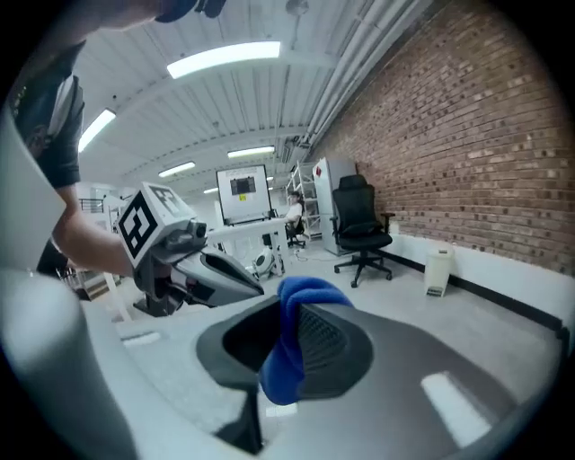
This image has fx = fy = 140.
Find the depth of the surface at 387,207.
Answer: 60.9in
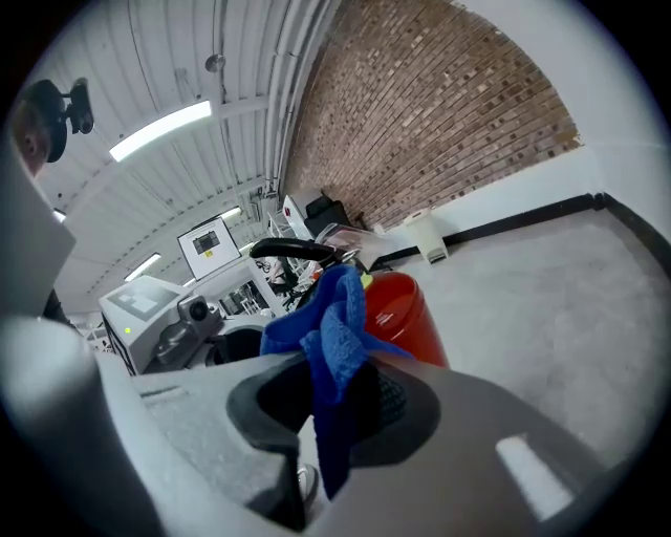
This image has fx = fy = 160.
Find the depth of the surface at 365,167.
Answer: 60.5in
